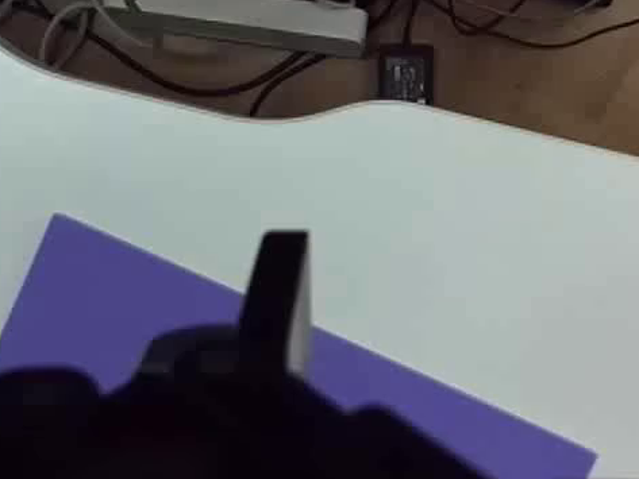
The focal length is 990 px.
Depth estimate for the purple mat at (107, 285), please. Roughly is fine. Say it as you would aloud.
twenty-two inches

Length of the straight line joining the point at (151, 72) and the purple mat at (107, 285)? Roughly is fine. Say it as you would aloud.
thirty-four inches

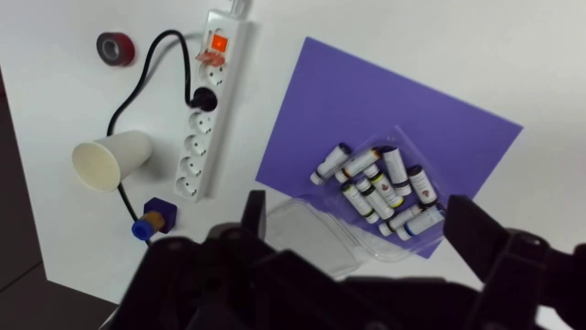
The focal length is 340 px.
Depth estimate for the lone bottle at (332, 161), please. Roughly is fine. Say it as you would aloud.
twenty inches

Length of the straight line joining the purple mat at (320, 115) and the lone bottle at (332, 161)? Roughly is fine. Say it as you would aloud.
three inches

